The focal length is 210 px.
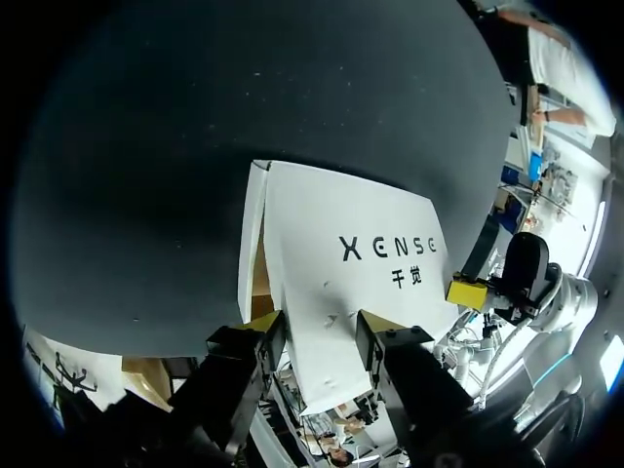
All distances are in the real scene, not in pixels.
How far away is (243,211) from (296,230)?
6.5 cm

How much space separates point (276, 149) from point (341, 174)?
55mm

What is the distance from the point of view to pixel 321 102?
14.3 centimetres

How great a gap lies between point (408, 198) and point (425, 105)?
129 mm

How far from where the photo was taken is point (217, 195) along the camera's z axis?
0.143 metres

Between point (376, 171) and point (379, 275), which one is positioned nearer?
point (379, 275)

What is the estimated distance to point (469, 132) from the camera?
260mm

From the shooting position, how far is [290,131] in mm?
145

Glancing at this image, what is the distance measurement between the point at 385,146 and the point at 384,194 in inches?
2.38

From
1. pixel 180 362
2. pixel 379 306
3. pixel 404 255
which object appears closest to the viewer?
pixel 379 306

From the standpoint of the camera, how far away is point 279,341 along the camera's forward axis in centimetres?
10.1

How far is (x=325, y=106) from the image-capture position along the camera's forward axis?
147mm

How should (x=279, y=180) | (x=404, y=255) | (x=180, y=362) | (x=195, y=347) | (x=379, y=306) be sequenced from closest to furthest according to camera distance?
1. (x=279, y=180)
2. (x=379, y=306)
3. (x=404, y=255)
4. (x=195, y=347)
5. (x=180, y=362)

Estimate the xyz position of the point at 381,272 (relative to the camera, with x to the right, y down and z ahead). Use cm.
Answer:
(4.6, 2.4, 15.2)

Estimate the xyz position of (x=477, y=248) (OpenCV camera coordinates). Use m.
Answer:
(0.826, 0.037, 0.859)

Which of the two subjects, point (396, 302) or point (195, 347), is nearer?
point (396, 302)

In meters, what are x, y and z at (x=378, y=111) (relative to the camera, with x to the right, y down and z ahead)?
(0.058, -0.130, 0.171)

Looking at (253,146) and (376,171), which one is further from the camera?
(376,171)

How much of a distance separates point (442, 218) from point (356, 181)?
10.06 inches

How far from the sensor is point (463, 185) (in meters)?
0.322

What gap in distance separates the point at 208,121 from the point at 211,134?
0.010 metres

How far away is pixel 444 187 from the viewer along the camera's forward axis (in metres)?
0.286

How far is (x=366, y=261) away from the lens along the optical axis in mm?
145
